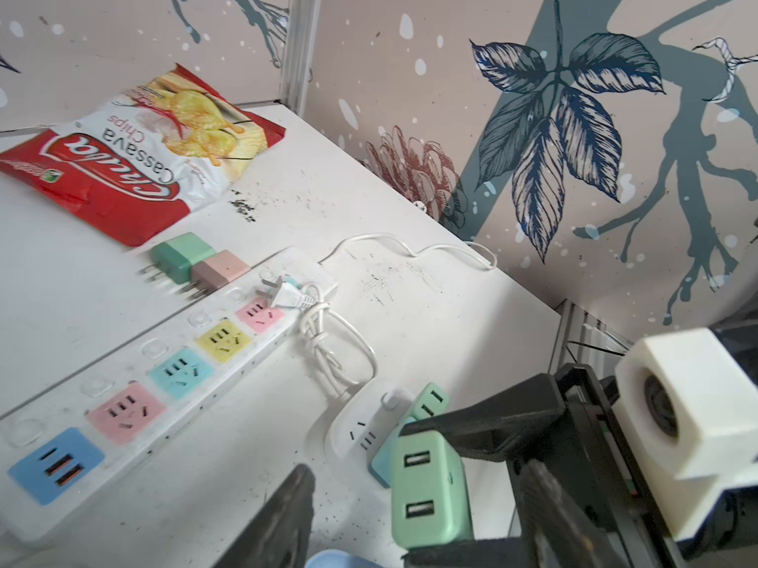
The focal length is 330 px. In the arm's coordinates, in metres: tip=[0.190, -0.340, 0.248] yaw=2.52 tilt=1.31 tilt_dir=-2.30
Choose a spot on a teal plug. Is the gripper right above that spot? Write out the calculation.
Teal plug: pixel (429, 482)
Where the gripper would land: below the image
Error right in the image ≈ 0.025 m
Error up in the image ≈ 0.015 m
Image right, in the arm's axes = (cos(yaw), sin(yaw)) = (cos(2.52), sin(2.52)) = (-0.813, 0.582)
Image up, in the arm's axes = (-sin(yaw), cos(yaw)) = (-0.582, -0.813)
Move = error right · image right + error up · image up = 0.025 · (-0.813, 0.582) + 0.015 · (-0.582, -0.813) = (-0.029, 0.002) m
Goal = tip + move = (0.190, -0.340) + (-0.029, 0.002) = (0.161, -0.338) m
Length of the move = √((-0.029)² + 0.002²) = 0.029 m
Lined up (within 0.02 m)? 0.029 ≥ 0.02, so no
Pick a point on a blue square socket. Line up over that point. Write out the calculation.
Blue square socket: pixel (48, 472)
Where the gripper would land: below the image
Error right in the image ≈ -0.169 m
Error up in the image ≈ 0.049 m
Image right, in the arm's axes = (cos(yaw), sin(yaw)) = (cos(2.52), sin(2.52)) = (-0.813, 0.582)
Image up, in the arm's axes = (-sin(yaw), cos(yaw)) = (-0.582, -0.813)
Move = error right · image right + error up · image up = -0.169 · (-0.813, 0.582) + 0.049 · (-0.582, -0.813) = (0.109, -0.138) m
Goal = tip + move = (0.190, -0.340) + (0.109, -0.138) = (0.299, -0.478) m
Length of the move = √(0.109² + (-0.138)²) = 0.176 m
Already lined up (within 0.02 m)? 0.176 ≥ 0.02, so no
